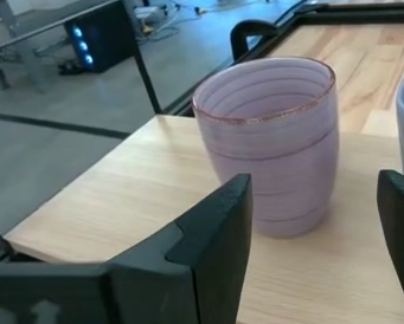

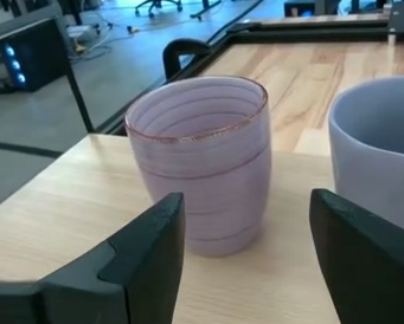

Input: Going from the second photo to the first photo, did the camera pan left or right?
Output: left
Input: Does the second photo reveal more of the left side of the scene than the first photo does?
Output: no
